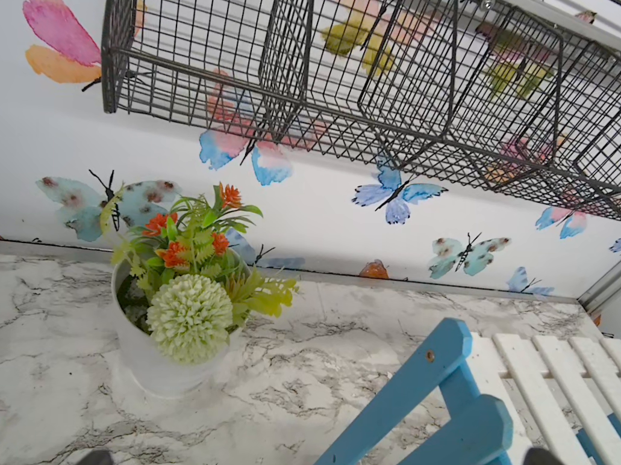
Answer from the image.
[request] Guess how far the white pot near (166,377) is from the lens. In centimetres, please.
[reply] That's 37.4 cm.
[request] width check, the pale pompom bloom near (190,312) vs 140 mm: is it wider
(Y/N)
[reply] N
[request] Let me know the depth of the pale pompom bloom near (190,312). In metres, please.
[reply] Looks like 0.302 m.
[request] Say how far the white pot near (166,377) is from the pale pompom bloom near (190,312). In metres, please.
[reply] I get 0.110 m.
